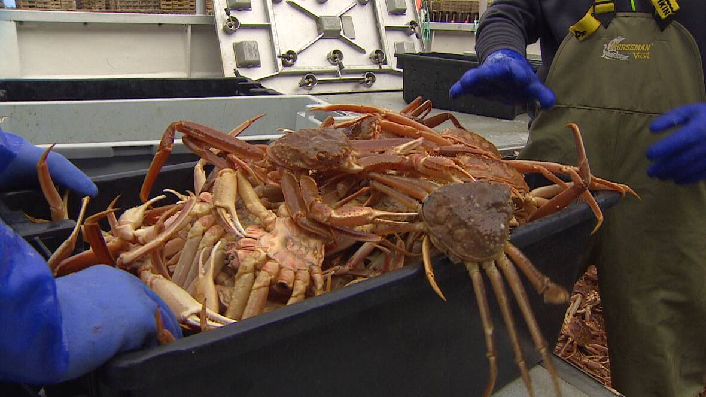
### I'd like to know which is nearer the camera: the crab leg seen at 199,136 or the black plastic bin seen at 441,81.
The crab leg

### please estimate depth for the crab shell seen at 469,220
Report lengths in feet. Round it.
4 feet

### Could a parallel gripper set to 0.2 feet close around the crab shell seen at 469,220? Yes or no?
No

